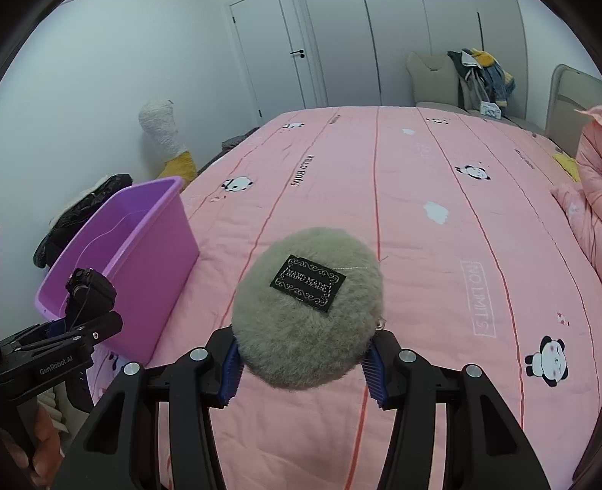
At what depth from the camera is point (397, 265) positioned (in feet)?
1.267

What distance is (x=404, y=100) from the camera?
1.667m

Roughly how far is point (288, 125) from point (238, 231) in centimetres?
84.0

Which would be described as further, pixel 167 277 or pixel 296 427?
pixel 167 277

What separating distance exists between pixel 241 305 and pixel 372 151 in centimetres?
77.6

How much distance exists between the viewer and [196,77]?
1810 mm

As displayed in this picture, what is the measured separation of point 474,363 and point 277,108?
320.9 cm

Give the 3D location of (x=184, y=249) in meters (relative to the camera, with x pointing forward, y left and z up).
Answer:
(0.448, 0.242, -0.008)

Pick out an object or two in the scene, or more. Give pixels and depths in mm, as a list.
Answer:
- beige chair [431, 80]: 1293 mm
- fluffy grey pom-pom [307, 301]: 94 mm
- wide bed [416, 232]: 433 mm

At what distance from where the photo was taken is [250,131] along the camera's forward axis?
2910mm

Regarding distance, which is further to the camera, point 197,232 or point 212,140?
point 212,140

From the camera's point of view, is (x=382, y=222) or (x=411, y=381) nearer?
(x=411, y=381)

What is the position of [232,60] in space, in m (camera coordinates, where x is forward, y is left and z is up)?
(2.198, 0.872, 2.364)

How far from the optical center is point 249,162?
82.3 centimetres

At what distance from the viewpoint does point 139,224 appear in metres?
0.298

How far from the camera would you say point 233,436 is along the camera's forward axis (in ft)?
0.733

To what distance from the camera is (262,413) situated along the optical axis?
248 mm

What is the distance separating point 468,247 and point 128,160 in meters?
2.080
